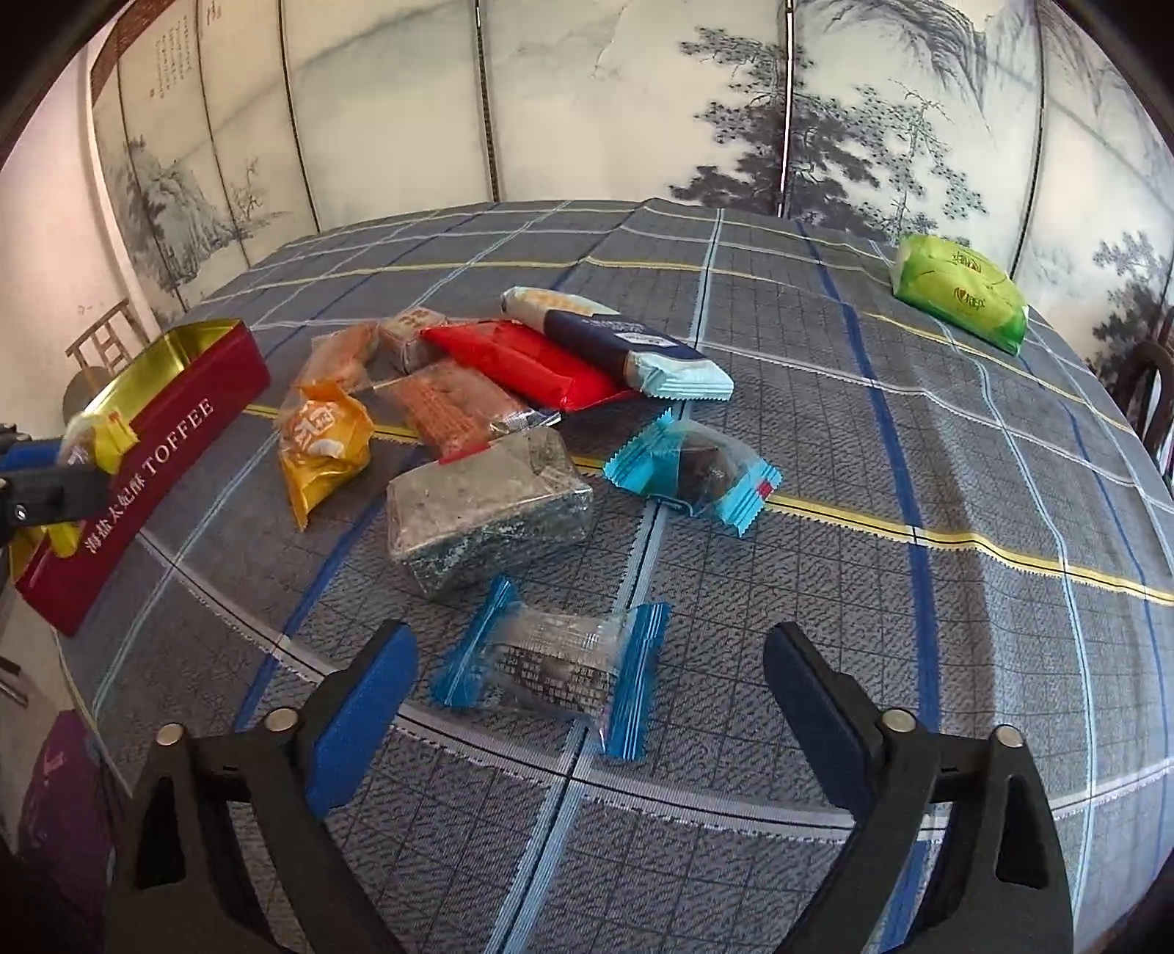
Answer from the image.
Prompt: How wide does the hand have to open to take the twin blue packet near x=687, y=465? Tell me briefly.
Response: Around 3.0 cm, I'd say.

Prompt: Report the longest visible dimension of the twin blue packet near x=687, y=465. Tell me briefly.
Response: close to 5.2 cm

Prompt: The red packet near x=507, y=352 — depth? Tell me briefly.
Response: Looks like 18.3 cm.

